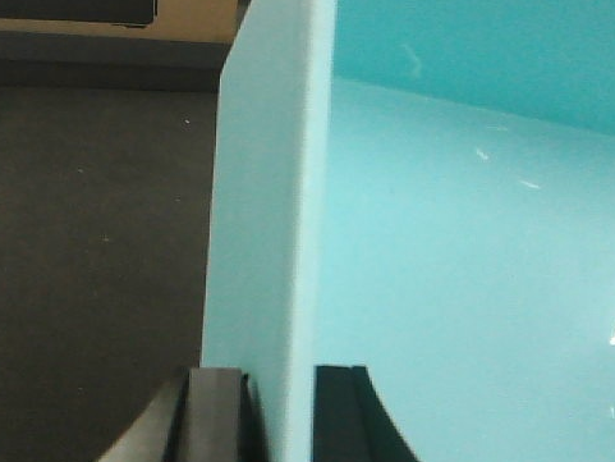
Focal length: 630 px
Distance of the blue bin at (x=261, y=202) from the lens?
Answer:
It's about 13.0 cm away.
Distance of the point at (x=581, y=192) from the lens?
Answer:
It's about 25.7 cm away.
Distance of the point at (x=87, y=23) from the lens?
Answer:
It's about 79.8 cm away.
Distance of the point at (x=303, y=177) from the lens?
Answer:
It's about 10.0 cm away.
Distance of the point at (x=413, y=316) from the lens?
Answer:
It's about 22.6 cm away.
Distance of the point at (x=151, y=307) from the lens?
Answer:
It's about 61.1 cm away.
